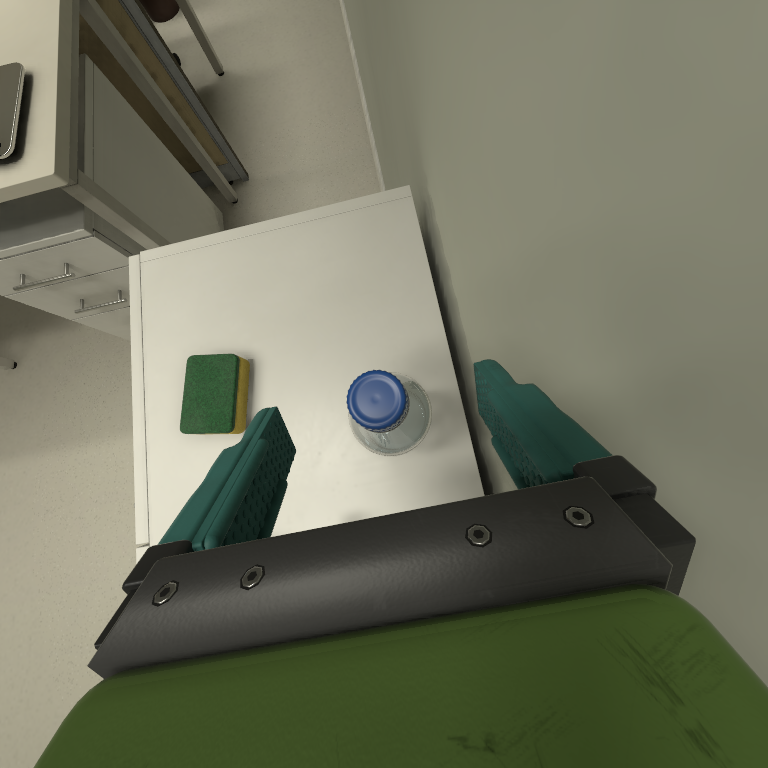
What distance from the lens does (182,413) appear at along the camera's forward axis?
0.363 meters

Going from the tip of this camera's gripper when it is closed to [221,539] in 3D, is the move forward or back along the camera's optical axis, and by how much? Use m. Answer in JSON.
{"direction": "back", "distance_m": 0.066}

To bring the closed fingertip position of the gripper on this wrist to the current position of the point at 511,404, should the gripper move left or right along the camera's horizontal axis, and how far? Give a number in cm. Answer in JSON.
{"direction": "right", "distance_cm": 4.6}

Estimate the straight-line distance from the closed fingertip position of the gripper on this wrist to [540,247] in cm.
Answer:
11.3

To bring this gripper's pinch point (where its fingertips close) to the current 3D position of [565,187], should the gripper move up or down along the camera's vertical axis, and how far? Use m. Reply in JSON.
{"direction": "up", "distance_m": 0.092}

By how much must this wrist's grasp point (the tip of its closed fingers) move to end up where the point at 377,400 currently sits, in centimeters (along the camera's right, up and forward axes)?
(-0.1, 0.4, 0.2)

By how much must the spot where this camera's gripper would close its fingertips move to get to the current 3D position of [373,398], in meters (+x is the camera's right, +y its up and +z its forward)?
(-0.003, 0.005, 0.002)

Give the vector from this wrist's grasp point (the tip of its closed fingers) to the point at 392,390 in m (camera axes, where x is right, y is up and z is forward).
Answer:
(0.006, 0.009, 0.002)

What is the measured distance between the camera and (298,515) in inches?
14.15

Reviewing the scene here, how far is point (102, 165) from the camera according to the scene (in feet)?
2.666

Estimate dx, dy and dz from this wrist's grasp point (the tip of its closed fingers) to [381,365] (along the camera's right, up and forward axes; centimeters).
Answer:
(-0.1, 3.5, 22.9)

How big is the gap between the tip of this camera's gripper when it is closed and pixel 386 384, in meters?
0.013

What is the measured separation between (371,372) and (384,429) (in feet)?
0.098

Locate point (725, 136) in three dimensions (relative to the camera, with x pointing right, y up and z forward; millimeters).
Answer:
(74, 54, 68)

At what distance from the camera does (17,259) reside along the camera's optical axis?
0.772 meters

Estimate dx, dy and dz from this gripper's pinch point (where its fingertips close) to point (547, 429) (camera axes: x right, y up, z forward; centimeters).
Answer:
(5.0, -0.1, -6.2)

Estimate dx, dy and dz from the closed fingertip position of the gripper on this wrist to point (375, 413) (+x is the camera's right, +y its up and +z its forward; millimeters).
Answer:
(-2, -2, 1)

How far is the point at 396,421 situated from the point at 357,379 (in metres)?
0.029

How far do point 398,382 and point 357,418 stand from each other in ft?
0.089

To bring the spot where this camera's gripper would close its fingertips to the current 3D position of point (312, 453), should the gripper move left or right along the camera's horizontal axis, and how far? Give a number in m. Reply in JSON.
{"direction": "left", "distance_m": 0.084}
